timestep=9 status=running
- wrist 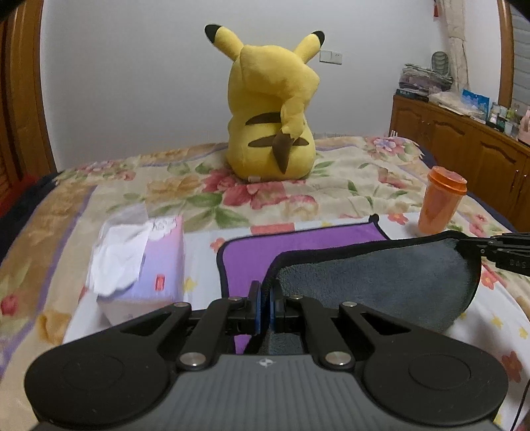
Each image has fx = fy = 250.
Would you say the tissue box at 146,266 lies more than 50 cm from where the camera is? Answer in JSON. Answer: {"answer": false}
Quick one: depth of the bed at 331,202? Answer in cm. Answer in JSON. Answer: {"answer_cm": 54}
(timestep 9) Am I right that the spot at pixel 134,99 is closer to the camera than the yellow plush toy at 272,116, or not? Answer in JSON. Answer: {"answer": false}
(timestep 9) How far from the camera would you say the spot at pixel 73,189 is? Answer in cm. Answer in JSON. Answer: {"answer_cm": 51}
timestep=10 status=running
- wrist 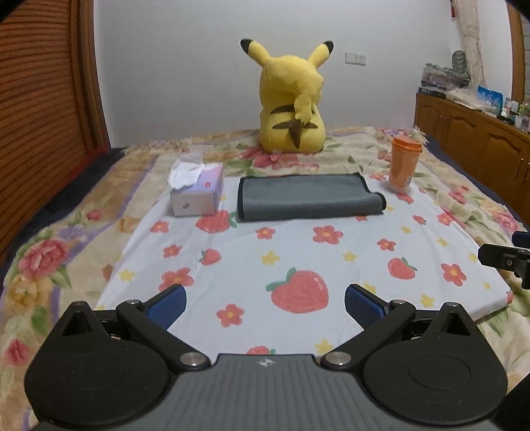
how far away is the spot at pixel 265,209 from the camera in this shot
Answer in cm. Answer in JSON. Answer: {"answer_cm": 45}
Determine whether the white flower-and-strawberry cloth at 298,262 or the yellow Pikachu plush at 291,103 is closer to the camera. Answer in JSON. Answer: {"answer": "white flower-and-strawberry cloth"}
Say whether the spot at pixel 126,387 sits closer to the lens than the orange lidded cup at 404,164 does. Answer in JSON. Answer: {"answer": true}
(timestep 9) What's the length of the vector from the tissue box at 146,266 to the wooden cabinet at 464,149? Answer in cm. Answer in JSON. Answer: {"answer_cm": 160}
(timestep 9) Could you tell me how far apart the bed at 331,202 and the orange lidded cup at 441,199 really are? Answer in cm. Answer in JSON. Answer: {"answer_cm": 25}
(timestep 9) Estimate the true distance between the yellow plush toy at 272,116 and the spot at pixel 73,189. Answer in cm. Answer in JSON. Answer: {"answer_cm": 56}
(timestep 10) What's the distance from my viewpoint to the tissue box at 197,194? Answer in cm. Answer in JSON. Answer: {"answer_cm": 45}
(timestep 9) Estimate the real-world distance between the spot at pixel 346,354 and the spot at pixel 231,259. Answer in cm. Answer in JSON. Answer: {"answer_cm": 30}
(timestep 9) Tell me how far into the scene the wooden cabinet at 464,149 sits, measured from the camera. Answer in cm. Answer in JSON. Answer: {"answer_cm": 105}
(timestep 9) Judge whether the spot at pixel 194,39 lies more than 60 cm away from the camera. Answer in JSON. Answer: {"answer": true}
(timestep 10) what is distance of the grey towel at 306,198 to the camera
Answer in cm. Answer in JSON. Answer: {"answer_cm": 50}
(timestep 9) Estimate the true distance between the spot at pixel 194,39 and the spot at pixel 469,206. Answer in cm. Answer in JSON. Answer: {"answer_cm": 156}
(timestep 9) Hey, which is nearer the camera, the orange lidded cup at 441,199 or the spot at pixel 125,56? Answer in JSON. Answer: {"answer": "orange lidded cup at 441,199"}
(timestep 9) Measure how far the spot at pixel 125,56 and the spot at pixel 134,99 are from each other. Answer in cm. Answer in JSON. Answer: {"answer_cm": 30}
